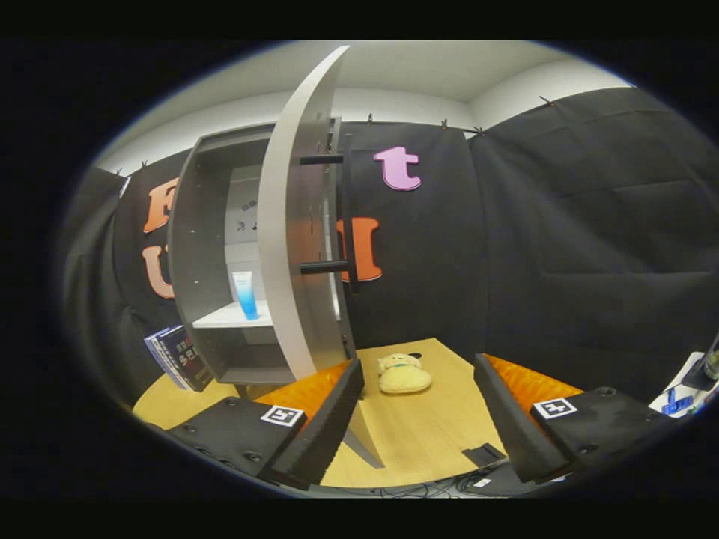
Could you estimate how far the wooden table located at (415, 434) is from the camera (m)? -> 0.427 m.
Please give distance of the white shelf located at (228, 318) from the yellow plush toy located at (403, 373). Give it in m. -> 0.517 m.
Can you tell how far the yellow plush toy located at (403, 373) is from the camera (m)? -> 0.650 m.
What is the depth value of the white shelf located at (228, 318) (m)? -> 0.554 m.
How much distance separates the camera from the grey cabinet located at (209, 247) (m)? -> 0.652 m.
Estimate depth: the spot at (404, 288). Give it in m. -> 1.079 m.
